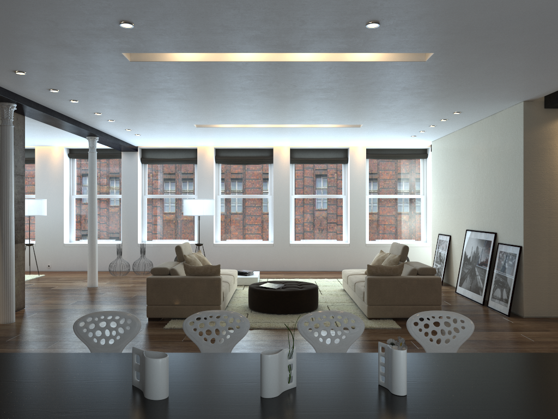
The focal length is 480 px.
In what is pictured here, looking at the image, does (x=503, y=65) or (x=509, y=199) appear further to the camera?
(x=509, y=199)

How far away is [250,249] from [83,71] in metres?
7.03

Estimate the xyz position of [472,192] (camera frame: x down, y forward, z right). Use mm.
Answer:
(-301, 8468, 3385)

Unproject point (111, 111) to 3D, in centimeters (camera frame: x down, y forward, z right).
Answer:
(-150, 737, -255)

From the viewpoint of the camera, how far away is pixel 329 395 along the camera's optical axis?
199 cm

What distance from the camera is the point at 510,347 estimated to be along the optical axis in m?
5.25

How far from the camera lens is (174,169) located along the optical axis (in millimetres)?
12058

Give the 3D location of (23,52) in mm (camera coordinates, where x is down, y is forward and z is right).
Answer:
(-1500, 4628, -2445)

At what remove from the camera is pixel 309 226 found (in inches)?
473

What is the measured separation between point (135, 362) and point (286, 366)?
2.16ft

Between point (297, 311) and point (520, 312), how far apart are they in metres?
3.13

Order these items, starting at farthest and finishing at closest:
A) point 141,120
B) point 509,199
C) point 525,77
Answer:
point 141,120 > point 509,199 > point 525,77

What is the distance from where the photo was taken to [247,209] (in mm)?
12022

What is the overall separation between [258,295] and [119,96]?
10.9ft

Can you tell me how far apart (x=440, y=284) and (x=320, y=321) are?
3868 millimetres

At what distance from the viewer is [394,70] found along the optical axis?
5.23m

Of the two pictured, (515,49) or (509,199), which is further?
(509,199)

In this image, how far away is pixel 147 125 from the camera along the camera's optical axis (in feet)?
28.4

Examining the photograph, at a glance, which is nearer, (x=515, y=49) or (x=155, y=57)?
(x=515, y=49)

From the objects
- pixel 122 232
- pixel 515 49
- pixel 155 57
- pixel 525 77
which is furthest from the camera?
pixel 122 232

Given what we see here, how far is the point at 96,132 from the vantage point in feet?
29.7

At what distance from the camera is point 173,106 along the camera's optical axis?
7.06 metres

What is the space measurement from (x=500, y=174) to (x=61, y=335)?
6.52 m
